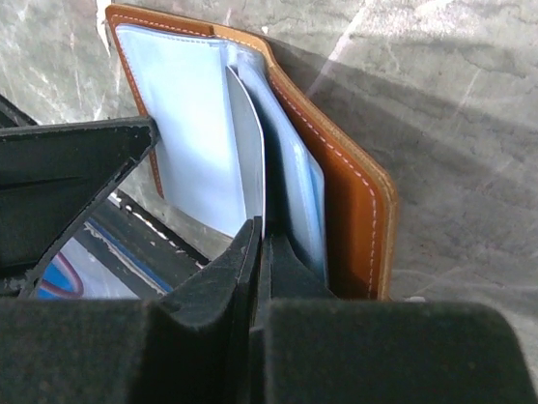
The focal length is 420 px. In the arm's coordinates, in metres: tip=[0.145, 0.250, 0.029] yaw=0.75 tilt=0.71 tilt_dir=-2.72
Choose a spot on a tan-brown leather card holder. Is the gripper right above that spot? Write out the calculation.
Tan-brown leather card holder: at (359, 187)
Where the gripper would land: (300, 198)
Error right in the image: about 0.035 m
Error up in the image: about 0.039 m
Image right, in the arm's axes = (cos(yaw), sin(yaw)) = (cos(0.75), sin(0.75)) = (0.732, 0.682)
Image up, in the arm's axes = (-sin(yaw), cos(yaw)) = (-0.682, 0.732)
Move = error right * image right + error up * image up = 0.035 * (0.732, 0.682) + 0.039 * (-0.682, 0.732) = (-0.001, 0.052) m
Goal = tip + move = (0.145, 0.250) + (-0.001, 0.052) = (0.144, 0.302) m
Distance to move = sqrt((-0.001)^2 + 0.052^2) = 0.052 m
Lined up (within 0.02 m)? 0.052 >= 0.02, so no
